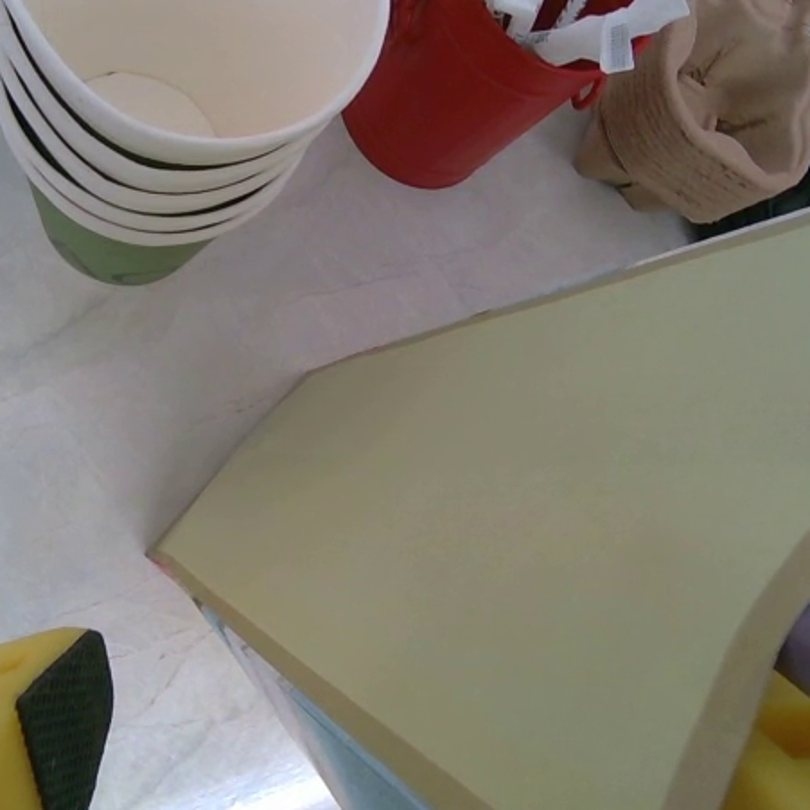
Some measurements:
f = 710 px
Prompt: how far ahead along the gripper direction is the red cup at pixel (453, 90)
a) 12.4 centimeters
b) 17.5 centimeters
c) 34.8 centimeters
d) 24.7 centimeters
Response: d

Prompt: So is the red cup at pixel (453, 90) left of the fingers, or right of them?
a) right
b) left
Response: a

